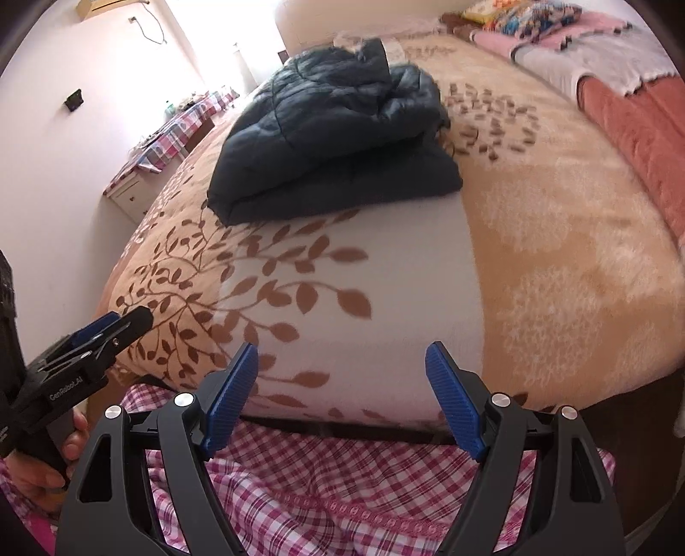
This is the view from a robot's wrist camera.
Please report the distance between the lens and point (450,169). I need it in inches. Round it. It's 10 inches away.
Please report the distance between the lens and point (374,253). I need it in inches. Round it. It's 10 inches away.
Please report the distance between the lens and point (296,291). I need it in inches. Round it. It's 10 inches away.
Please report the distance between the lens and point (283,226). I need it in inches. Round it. It's 12 inches away.
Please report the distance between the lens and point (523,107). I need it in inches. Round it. It's 13 inches away.
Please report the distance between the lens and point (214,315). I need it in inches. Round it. It's 10 inches away.
